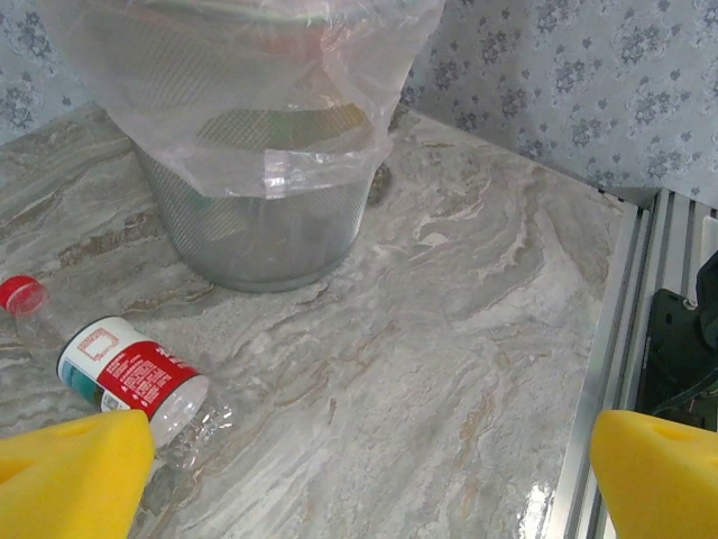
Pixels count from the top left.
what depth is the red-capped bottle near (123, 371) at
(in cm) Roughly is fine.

31 centimetres or so.

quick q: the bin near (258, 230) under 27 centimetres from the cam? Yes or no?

no

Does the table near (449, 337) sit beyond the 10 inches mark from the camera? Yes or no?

yes

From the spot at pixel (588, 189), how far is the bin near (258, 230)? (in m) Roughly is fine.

Best guess: 0.49 metres.

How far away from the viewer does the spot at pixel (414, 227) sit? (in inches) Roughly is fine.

Roughly 21 inches.

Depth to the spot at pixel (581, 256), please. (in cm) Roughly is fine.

Maybe 54 centimetres.

